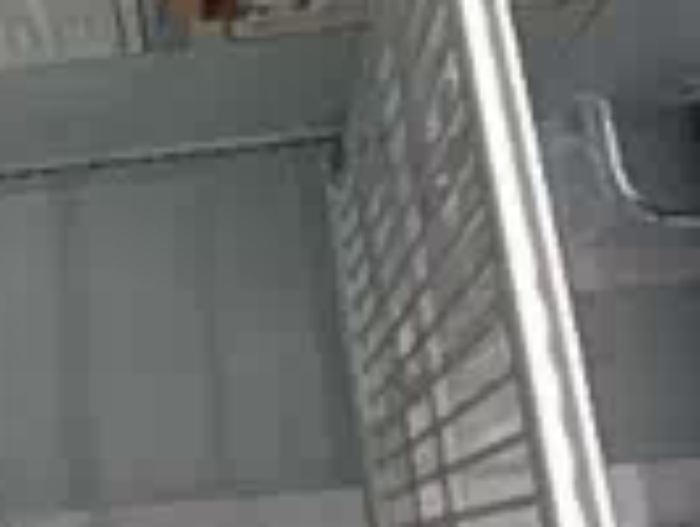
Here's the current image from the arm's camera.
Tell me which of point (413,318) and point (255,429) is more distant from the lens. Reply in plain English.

Point (255,429) is further.

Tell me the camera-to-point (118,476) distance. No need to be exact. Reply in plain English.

Roughly 25 in.

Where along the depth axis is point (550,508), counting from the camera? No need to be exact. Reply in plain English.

I'd estimate 12 in.

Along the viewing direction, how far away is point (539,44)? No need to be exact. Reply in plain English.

Depth: 23 in.

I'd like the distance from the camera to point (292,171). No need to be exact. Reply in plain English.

The depth is 26 in.

